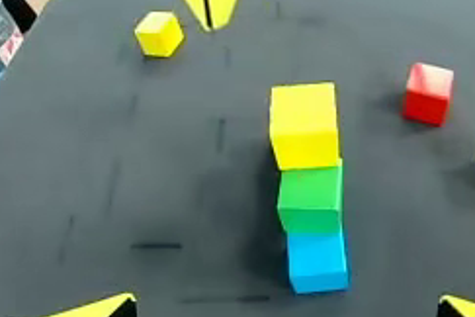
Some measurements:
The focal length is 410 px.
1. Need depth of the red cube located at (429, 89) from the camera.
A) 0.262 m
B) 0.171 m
A)
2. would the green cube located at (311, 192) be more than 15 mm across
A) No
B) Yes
B)
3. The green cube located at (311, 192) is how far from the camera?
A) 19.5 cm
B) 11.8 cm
A)
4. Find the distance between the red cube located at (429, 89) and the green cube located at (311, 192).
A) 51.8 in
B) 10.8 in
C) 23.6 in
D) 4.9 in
D)
